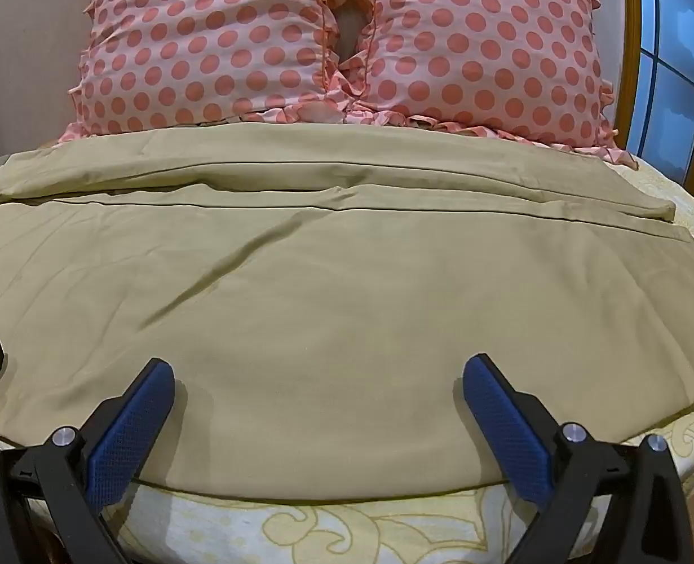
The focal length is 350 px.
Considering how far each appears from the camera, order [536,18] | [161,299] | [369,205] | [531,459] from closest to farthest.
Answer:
[531,459] → [161,299] → [369,205] → [536,18]

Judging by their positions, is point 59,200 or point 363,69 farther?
point 363,69

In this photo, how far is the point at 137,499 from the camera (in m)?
0.073

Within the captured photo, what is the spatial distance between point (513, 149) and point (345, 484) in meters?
0.350

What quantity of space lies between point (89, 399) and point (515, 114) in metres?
0.512

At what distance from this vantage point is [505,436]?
81 millimetres

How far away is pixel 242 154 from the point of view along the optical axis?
25.1 cm

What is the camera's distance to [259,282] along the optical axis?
0.501 feet

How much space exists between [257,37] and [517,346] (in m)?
0.468

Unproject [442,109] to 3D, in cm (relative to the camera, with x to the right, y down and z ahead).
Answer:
(13.0, -22.3, 40.7)

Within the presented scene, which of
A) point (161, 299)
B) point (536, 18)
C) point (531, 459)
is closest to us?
point (531, 459)

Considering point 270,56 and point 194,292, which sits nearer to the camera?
point 194,292

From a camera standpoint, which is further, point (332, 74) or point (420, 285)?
point (332, 74)

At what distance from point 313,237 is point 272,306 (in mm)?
57

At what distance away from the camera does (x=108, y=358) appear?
108 millimetres

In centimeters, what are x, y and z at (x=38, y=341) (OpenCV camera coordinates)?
(-13.6, 2.9, 10.8)

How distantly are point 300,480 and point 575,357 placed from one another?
0.116m

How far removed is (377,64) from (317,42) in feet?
0.296

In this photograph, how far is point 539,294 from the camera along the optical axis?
15.2cm

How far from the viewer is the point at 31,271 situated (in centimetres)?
14.6

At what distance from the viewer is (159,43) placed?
0.358m

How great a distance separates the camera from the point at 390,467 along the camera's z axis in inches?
3.57

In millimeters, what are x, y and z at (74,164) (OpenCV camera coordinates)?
(-305, -129, 287)
